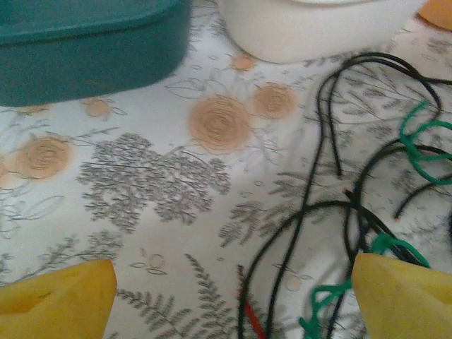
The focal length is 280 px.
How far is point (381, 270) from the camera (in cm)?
7.7
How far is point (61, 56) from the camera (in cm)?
12.8
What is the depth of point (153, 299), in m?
0.137
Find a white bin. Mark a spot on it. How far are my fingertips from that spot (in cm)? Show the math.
Where the fingertips would meet: pixel (233, 270), depth ≈ 9.4 cm
White bin: pixel (278, 31), depth ≈ 16.3 cm
Forward = object depth − fingertip depth = 16.3 − 9.4 = 6.9 cm
Right of the fingertips ≈ 2.8 cm
Down from the fingertips ≈ -11.7 cm
Distance = √(forward² + right² + down²) = √(6.9² + 2.8² + (-11.7)²) = 13.9 cm
